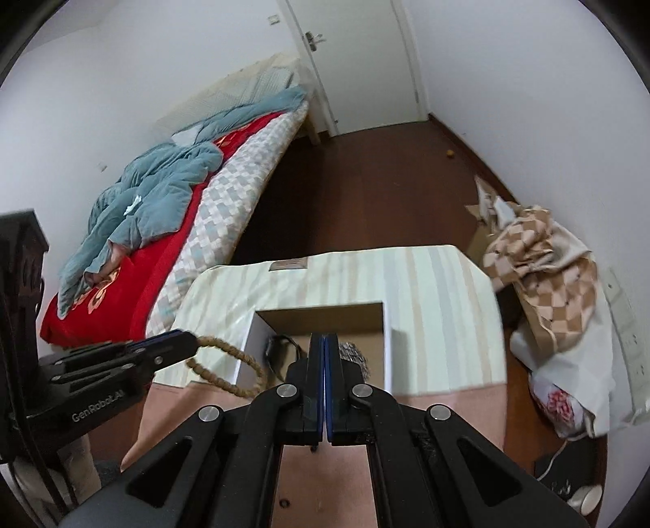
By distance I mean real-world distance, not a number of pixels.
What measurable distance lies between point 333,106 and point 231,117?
88.4 centimetres

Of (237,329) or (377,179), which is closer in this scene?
(237,329)

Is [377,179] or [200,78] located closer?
[377,179]

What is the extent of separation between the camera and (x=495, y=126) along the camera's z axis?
0.83 meters

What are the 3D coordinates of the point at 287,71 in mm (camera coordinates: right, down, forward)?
(-282, -1598, 1458)

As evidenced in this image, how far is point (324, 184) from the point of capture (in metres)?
1.51

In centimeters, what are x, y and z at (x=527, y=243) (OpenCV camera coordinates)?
(52.0, -8.1, 47.7)

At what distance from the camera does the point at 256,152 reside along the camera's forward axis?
0.96 metres

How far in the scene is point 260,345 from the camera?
1.078 feet

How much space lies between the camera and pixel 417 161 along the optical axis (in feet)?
4.61

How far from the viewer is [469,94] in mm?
947

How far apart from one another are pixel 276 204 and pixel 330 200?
363mm

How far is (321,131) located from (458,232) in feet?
5.48

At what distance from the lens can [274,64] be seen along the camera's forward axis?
1429mm

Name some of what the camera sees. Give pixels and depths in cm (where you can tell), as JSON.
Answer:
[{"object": "box", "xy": [321, 311], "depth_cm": 30.9}, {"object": "bracelet", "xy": [228, 366]}]

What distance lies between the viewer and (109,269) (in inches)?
26.79

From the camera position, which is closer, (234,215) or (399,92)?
(234,215)

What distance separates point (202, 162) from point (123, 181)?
29.48 inches
